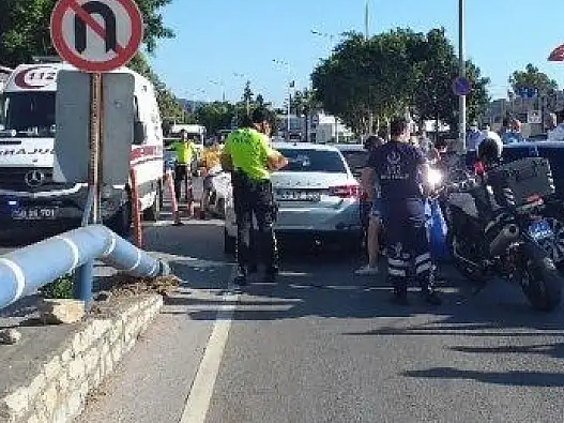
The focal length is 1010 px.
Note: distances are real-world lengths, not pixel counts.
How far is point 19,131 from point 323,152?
175 inches

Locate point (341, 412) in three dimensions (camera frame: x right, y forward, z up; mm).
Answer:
(352, 5909, -1173)

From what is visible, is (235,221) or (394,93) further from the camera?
(394,93)

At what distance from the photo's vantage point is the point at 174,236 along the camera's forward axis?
16.3 meters

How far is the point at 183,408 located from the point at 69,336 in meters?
0.80

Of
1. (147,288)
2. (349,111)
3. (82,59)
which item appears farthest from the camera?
(349,111)

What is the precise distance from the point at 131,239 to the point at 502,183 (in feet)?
22.7

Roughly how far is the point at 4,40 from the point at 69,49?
33.8 meters

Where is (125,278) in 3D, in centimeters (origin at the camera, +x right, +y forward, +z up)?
(-139, 928, -60)

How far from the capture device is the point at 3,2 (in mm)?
39478

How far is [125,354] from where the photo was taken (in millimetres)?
7477

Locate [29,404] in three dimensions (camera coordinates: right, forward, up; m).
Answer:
(-1.16, 4.88, -0.89)

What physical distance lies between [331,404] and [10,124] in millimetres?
10060

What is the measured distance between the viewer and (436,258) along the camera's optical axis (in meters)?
11.0

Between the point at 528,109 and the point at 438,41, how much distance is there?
19.0 metres

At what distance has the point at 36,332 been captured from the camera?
6079mm

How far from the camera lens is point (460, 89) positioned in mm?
28001

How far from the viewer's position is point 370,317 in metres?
8.92

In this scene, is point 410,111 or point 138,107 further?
point 410,111

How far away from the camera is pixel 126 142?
7.73 m

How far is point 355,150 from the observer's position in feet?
59.2

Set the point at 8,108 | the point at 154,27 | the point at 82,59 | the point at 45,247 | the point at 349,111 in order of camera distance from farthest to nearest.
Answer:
the point at 349,111
the point at 154,27
the point at 8,108
the point at 82,59
the point at 45,247
